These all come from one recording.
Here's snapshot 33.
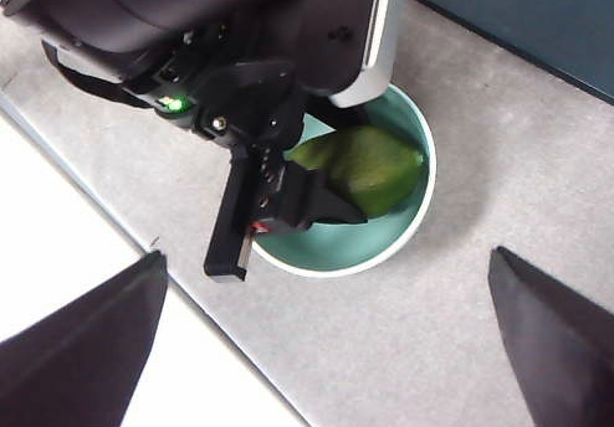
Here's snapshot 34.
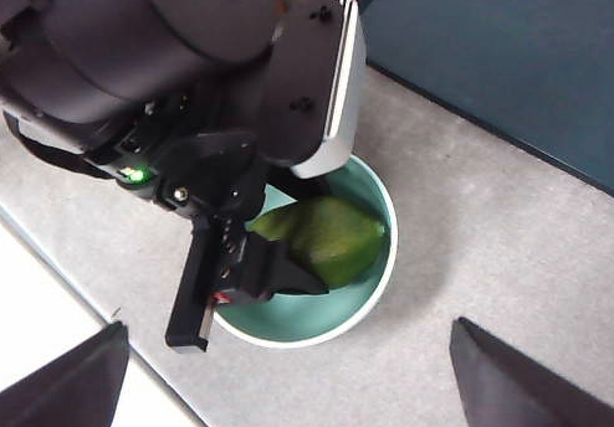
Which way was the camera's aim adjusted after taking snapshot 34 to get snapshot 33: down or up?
Down

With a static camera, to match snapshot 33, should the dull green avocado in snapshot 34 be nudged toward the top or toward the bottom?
Toward the top

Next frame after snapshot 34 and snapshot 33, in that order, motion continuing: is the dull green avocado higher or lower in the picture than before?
Higher

